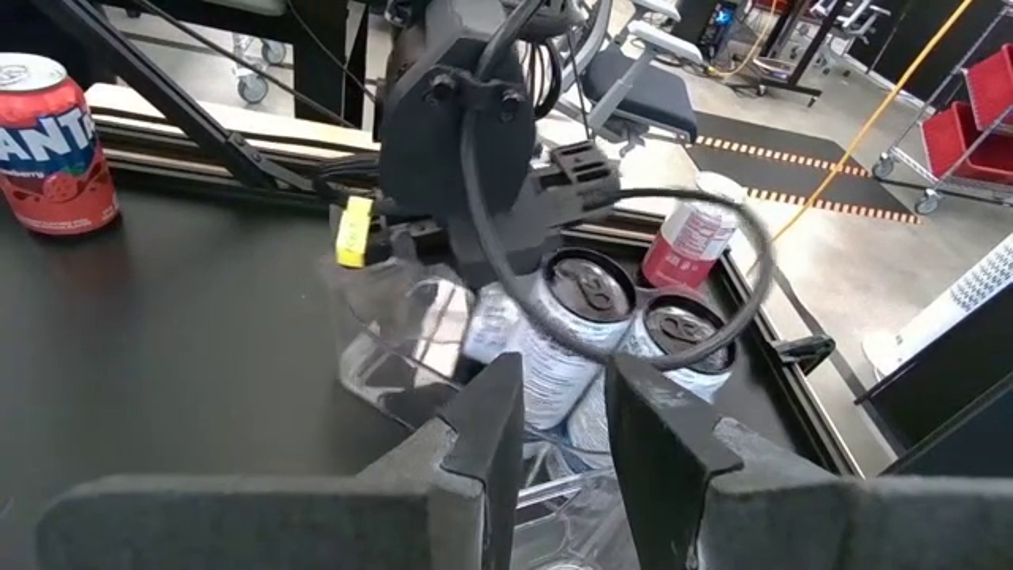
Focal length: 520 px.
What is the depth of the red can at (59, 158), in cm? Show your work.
Actual size ≈ 12.8 cm
Edges: (59, 64), (59, 233)
Apparent size = 233 − 64 = 169 px
Depth = focal length × actual size ÷ apparent size = 520 × 12.8 ÷ 169 = 39.4 cm
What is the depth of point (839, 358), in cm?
199.0
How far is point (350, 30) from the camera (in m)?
0.787
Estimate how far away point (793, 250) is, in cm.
251.1
